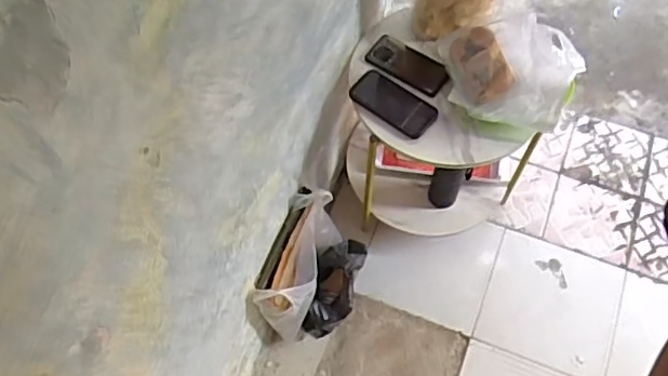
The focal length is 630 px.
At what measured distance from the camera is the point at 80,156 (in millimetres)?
517

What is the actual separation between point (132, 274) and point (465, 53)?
0.764 metres

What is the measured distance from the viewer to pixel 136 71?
0.563 meters

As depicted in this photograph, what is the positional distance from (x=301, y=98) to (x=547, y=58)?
44.0 cm

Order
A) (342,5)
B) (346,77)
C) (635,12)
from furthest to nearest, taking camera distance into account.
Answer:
(635,12) → (346,77) → (342,5)

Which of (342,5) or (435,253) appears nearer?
(342,5)

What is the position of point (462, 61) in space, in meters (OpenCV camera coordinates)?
(0.241, -0.239, 1.192)

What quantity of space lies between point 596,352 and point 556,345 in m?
0.089

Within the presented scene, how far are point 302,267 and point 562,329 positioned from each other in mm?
655

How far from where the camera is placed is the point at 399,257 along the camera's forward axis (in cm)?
150.6

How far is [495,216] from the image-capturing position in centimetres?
156.0

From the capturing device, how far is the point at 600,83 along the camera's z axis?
1.765m

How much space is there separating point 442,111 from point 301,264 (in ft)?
1.357

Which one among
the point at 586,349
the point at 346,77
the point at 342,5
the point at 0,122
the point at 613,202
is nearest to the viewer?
the point at 0,122

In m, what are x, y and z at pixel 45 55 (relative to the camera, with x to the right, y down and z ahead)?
(-0.200, -0.092, 0.439)

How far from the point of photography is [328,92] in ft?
4.080

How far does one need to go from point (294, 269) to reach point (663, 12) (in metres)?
1.394

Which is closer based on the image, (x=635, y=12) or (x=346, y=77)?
(x=346, y=77)

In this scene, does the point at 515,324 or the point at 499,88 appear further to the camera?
the point at 515,324

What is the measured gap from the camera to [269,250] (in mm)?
1229

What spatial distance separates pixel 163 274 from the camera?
783 millimetres

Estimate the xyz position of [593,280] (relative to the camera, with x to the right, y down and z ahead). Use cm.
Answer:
(62.7, 22.3, 152.6)

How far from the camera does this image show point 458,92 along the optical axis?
119.1 centimetres
